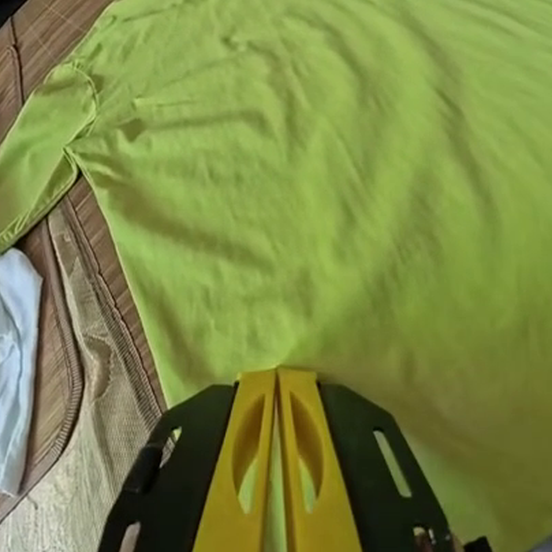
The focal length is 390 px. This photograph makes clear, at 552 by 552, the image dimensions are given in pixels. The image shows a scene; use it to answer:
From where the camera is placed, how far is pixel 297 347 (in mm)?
168

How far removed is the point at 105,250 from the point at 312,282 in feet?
0.57

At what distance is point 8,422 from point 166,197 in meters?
0.22

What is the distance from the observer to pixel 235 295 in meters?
0.20

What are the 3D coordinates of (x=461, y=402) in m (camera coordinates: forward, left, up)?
(0.129, -0.070, -0.044)

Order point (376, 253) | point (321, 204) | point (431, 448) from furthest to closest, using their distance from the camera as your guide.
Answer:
point (321, 204)
point (376, 253)
point (431, 448)

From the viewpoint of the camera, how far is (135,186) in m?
0.28

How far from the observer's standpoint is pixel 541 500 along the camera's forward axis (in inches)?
4.22

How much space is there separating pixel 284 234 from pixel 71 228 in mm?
208

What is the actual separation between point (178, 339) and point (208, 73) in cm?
22.8

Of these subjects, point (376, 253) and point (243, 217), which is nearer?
point (376, 253)

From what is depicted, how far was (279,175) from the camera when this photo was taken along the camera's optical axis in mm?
230

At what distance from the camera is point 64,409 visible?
0.24 meters

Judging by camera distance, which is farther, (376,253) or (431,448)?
(376,253)

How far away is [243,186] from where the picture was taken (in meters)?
0.24

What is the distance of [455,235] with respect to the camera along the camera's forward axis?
16.0cm

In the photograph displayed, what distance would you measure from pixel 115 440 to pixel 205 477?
152 mm

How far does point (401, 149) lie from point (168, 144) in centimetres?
17.1

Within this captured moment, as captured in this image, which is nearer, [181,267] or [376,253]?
[376,253]

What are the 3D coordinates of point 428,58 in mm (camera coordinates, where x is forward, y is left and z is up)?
(225, -94, 145)

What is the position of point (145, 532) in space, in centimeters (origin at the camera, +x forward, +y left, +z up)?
(6.2, 2.7, -4.9)

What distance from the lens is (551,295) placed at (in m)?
0.13

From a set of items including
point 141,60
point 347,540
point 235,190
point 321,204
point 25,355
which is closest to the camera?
point 347,540
